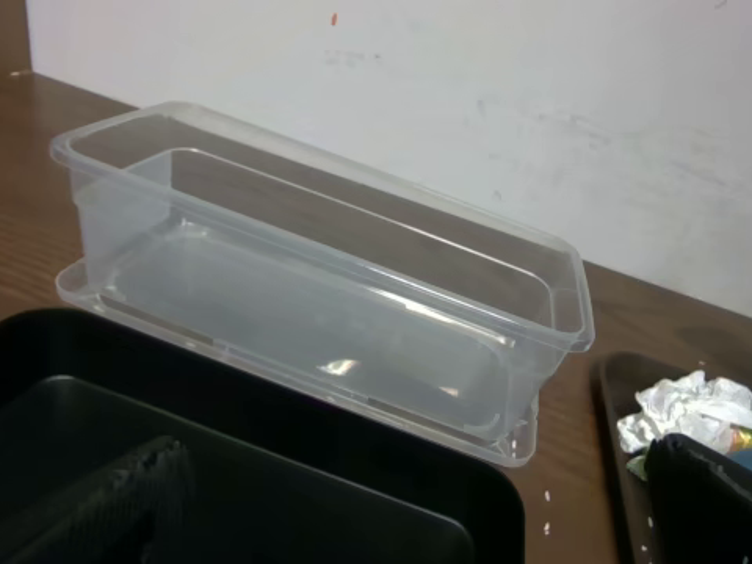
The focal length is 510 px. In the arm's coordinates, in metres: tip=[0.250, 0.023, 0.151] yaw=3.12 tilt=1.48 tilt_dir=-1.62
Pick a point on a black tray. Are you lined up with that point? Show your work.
Black tray: at (328, 488)
Going straight down, the gripper lands: below the image
Offset right in the image ≈ 0.003 m
Offset up in the image ≈ 0.109 m
Image right, in the arm's axes = (cos(yaw), sin(yaw)) = (cos(3.12), sin(3.12)) = (-1.000, 0.022)
Image up, in the arm's axes = (-sin(yaw), cos(yaw)) = (-0.022, -1.000)
Move = offset right · image right + offset up · image up = 0.003 · (-1.000, 0.022) + 0.109 · (-0.022, -1.000) = (-0.005, -0.109) m
New position = tip + move = (0.250, 0.023) + (-0.005, -0.109) = (0.245, -0.086) m
Distance to move = √((-0.005)² + (-0.109)²) = 0.109 m
Lined up (within 0.02 m)? 0.109 ≥ 0.02, so no
